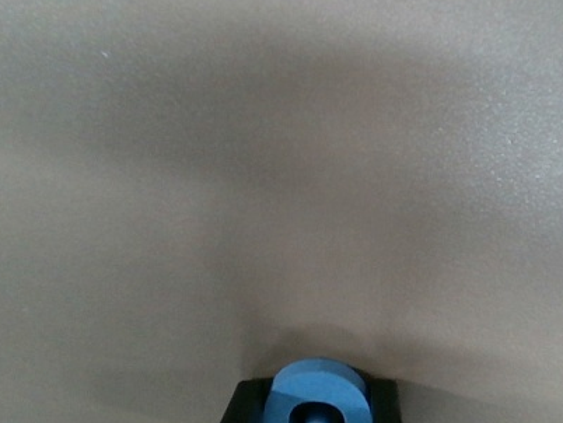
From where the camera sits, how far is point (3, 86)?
154 mm

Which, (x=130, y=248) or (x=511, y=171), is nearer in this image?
(x=511, y=171)

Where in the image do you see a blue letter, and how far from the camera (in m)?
[313, 418], 0.149 m

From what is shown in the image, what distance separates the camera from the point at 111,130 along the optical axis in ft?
0.49

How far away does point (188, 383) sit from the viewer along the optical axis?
6.31 inches

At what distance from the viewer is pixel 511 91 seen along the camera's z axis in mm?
130

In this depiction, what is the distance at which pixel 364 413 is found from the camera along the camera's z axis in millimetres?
144

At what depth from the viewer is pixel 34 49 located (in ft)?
0.49

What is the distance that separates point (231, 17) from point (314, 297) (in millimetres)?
76

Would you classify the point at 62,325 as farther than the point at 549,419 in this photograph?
Yes

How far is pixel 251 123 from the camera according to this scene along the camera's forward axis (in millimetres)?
144

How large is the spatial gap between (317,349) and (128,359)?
0.06 metres

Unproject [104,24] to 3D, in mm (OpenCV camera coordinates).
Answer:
(-45, -48, 146)

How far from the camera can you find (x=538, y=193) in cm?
13.3

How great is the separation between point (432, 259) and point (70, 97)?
0.345ft

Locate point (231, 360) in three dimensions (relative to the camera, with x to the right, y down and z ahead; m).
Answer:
(-0.014, 0.042, 0.157)
